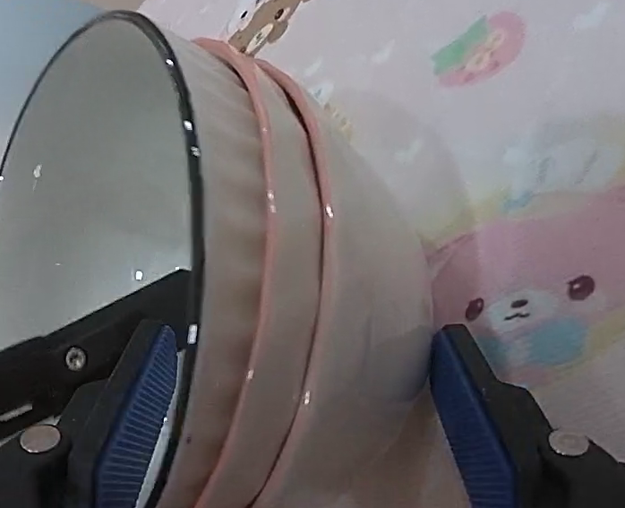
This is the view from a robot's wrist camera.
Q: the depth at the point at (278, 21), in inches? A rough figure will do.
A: 9 in from the camera.
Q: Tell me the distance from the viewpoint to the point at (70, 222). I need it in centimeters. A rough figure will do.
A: It's roughly 15 cm from the lens.
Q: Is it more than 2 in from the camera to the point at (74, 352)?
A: Yep
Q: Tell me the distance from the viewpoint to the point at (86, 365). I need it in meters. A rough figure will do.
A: Roughly 0.12 m from the viewpoint.
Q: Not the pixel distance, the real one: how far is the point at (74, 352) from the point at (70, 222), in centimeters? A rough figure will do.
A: Somewhere around 5 cm.
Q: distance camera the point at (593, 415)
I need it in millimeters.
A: 100 mm, roughly.
